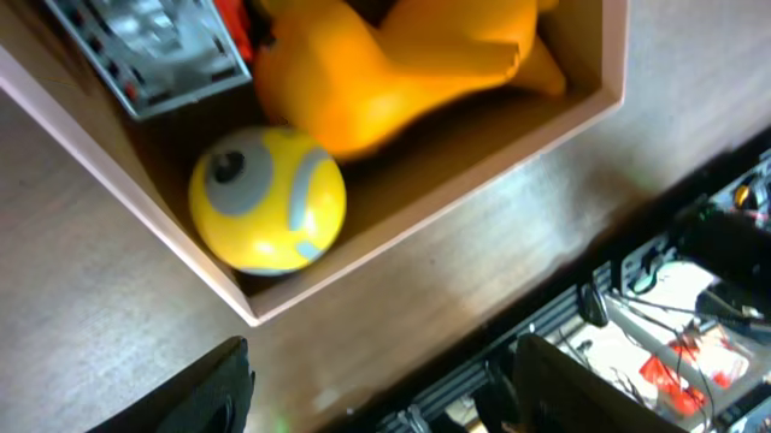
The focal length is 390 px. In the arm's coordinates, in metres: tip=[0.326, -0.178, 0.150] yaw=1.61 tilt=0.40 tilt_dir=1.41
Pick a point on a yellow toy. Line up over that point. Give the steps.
Yellow toy: at (266, 184)
Spot straight below the gripper: (323, 233)
Offset right in the picture ≈ -0.016 m
Offset up in the picture ≈ 0.021 m
Picture right, in the arm's axes = (cos(yaw), sin(yaw)) = (cos(1.61), sin(1.61)) = (-0.039, 0.999)
Picture up, in the arm's axes = (-sin(yaw), cos(yaw)) = (-0.999, -0.039)
Move = offset right · picture right + offset up · picture up = -0.016 · (-0.039, 0.999) + 0.021 · (-0.999, -0.039) = (-0.020, -0.017) m
Target = tip + move = (0.326, -0.178) + (-0.020, -0.017) = (0.306, -0.195) m
Distance to move = √((-0.020)² + (-0.017)²) = 0.026 m
Lined up before moving (within 0.02 m)? 0.026 ≥ 0.02, so no
